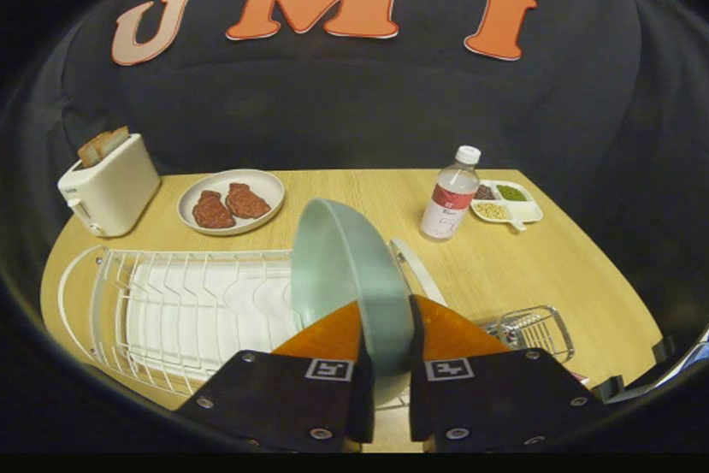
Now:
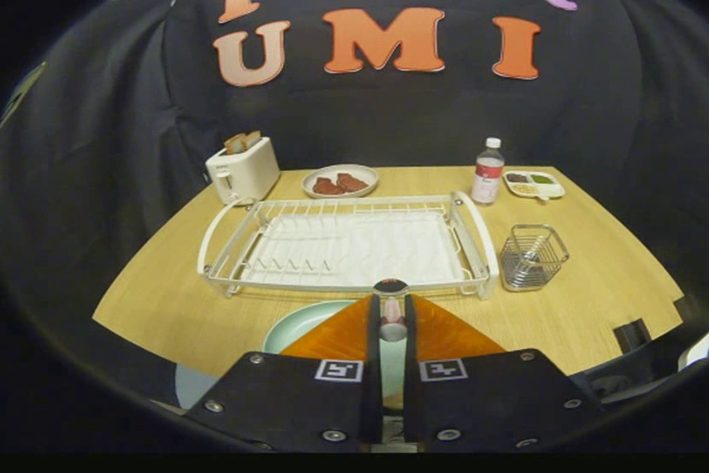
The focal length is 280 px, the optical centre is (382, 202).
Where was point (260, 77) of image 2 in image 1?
[149, 51]
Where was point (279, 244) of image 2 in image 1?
[152, 310]
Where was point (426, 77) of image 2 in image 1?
[369, 46]
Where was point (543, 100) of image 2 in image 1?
[521, 87]
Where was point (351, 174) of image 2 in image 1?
[248, 186]
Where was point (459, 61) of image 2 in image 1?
[420, 27]
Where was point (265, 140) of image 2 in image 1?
[133, 140]
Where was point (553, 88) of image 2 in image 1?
[536, 74]
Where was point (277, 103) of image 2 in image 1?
[168, 82]
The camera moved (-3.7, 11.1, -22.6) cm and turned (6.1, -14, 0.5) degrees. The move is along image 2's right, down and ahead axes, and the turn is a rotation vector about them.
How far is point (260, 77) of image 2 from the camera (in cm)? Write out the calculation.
Same point in image 1: (149, 51)
Lens distortion: too large to triangulate
Estimated depth ~ 76.2 cm
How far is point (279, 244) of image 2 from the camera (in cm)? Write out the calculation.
Same point in image 1: (152, 310)
Lens distortion: too large to triangulate
Estimated depth ~ 52.0 cm
